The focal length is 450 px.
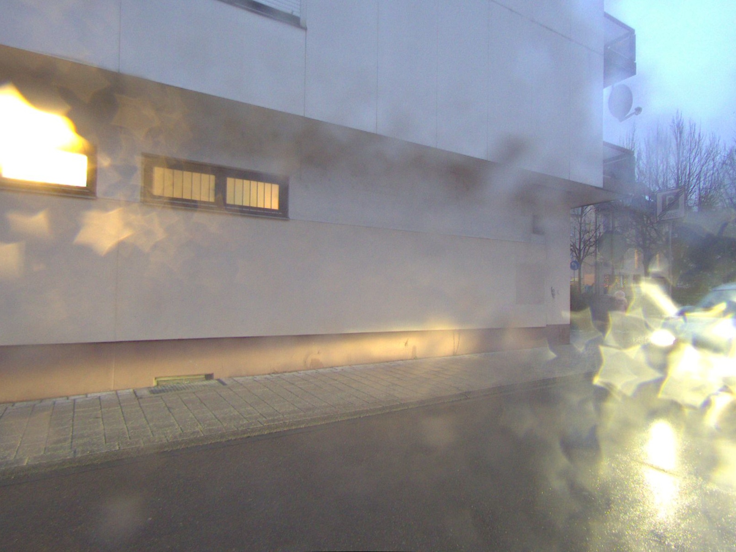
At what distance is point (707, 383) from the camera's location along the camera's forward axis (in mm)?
6383

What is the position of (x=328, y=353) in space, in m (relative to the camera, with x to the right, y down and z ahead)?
(-0.69, 1.28, 7.79)

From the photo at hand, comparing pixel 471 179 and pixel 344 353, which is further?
pixel 471 179

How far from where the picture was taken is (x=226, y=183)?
7.04 meters

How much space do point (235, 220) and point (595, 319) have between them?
41.4 feet

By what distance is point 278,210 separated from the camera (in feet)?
24.3

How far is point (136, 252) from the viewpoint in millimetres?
6225

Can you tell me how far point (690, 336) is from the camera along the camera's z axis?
261 inches

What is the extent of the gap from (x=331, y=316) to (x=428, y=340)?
2257mm

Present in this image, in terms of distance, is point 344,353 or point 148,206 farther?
point 344,353

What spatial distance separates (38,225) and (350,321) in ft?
15.5

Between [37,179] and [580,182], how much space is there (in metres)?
10.7

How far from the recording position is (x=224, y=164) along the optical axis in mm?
6954

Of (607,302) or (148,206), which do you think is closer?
(148,206)

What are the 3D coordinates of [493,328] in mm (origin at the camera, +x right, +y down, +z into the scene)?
(2752, 1112, 10000)

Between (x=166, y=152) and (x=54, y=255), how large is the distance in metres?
1.97

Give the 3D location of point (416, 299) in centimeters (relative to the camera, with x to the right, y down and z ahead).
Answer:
(93, 44, 884)

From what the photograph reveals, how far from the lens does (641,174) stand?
1316 centimetres

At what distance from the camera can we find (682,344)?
6686 millimetres

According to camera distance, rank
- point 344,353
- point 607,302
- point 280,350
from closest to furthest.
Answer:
point 280,350 → point 344,353 → point 607,302

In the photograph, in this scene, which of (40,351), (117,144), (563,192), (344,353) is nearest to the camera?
(40,351)

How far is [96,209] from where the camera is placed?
235 inches

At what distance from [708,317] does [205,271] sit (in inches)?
289
